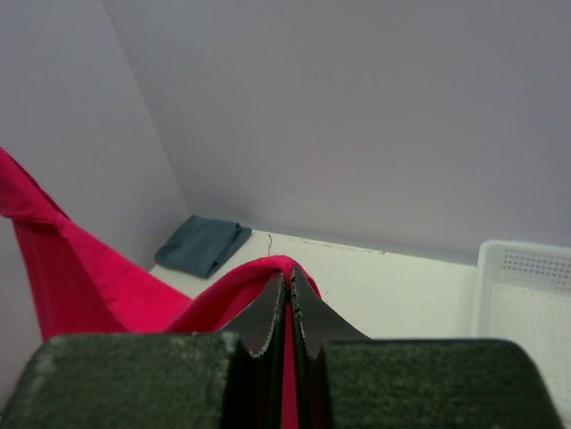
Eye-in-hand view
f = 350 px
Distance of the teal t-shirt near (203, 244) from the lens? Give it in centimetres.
108.5 centimetres
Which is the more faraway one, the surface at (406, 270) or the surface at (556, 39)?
The surface at (406, 270)
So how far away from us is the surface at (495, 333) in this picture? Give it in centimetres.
70.9 centimetres
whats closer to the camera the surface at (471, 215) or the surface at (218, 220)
The surface at (471, 215)
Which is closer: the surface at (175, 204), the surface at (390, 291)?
The surface at (390, 291)
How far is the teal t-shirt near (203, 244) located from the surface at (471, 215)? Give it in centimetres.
74.7 centimetres
